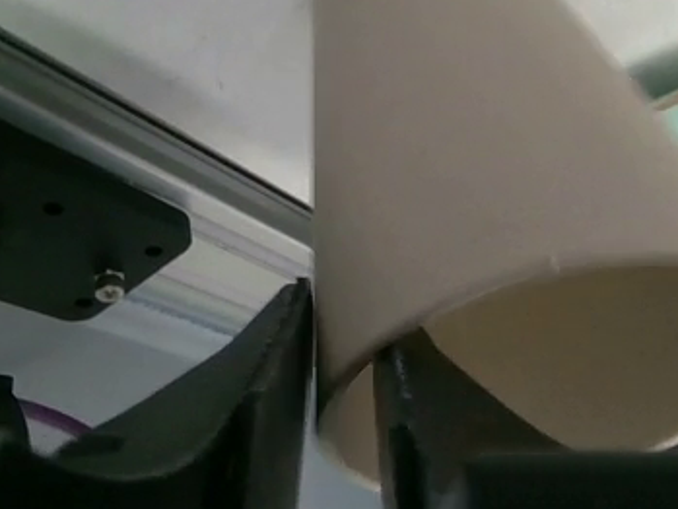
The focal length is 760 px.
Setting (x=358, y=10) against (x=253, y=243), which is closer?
(x=358, y=10)

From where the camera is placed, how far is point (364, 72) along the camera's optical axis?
0.509ft

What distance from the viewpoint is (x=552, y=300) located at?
187mm

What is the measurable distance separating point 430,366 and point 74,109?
0.17 m

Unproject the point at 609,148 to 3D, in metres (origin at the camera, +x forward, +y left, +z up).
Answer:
(0.127, -0.046, 0.018)

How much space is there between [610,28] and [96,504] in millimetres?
239

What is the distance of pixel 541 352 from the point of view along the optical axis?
0.18m

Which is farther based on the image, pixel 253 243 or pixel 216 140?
pixel 253 243

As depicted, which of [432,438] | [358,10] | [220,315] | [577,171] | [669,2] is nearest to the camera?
[432,438]

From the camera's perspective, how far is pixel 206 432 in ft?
0.26

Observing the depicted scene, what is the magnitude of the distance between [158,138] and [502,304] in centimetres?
12.3

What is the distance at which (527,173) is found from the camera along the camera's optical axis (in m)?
0.12

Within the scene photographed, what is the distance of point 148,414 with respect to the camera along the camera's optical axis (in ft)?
0.28

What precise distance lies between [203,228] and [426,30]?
0.499ft

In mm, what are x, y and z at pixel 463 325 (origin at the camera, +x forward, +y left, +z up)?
(190, -31, -18)

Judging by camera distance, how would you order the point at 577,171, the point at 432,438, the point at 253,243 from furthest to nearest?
the point at 253,243, the point at 577,171, the point at 432,438

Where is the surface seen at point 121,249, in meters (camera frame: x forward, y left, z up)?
(0.275, 0.077, 0.002)

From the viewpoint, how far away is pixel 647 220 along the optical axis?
115mm

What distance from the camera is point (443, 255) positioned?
11.8 cm

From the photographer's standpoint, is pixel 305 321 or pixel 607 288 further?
pixel 607 288

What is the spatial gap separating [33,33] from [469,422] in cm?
17.3

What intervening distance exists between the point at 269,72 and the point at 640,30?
123 mm

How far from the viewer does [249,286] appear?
1.052 ft
